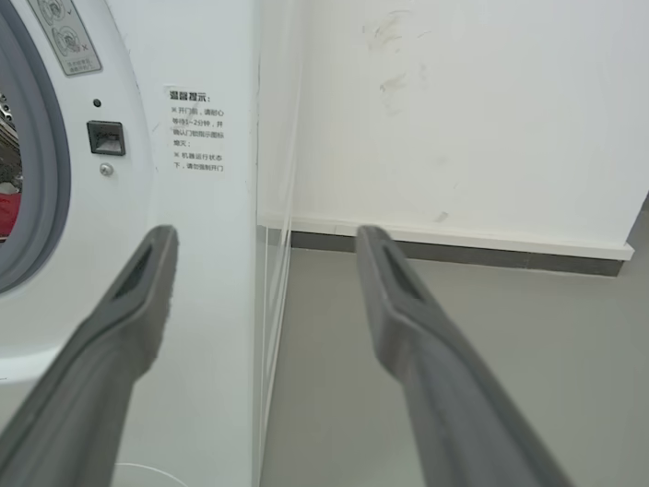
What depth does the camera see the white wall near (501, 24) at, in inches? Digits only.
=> 30.6
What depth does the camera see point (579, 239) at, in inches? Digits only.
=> 39.3
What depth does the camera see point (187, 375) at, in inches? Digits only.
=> 14.5
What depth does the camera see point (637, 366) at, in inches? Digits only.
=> 32.6
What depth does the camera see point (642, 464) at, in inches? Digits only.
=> 26.6
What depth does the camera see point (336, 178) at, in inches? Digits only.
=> 37.2
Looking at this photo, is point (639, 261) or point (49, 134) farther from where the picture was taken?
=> point (639, 261)
